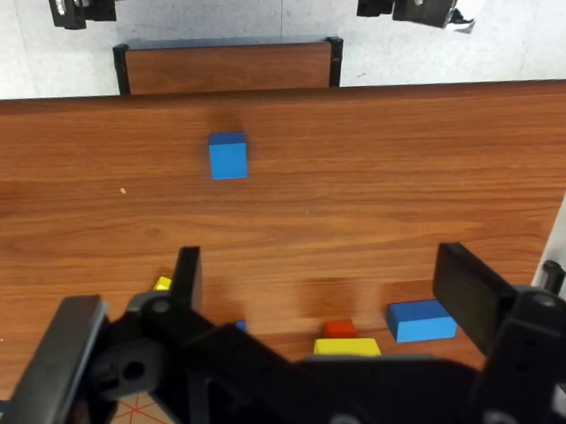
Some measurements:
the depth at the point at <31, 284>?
40.5 centimetres
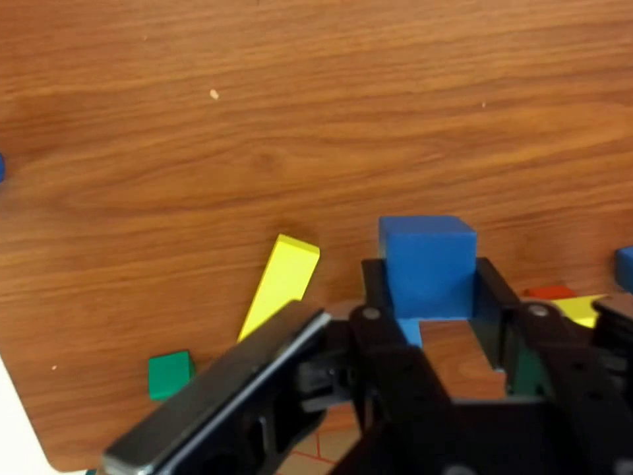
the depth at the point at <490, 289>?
14.2 centimetres
